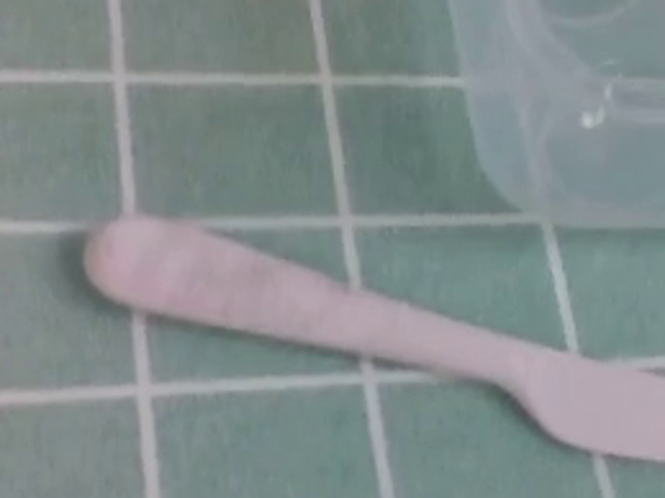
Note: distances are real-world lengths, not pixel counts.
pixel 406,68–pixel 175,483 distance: 12.3 centimetres.
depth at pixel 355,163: 36.8 centimetres.
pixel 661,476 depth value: 33.3 centimetres.
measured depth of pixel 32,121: 36.2 centimetres.
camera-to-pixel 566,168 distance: 34.3 centimetres.
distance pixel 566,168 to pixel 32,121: 12.0 centimetres.
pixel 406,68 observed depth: 38.5 centimetres.
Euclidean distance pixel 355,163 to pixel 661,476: 10.2 centimetres.
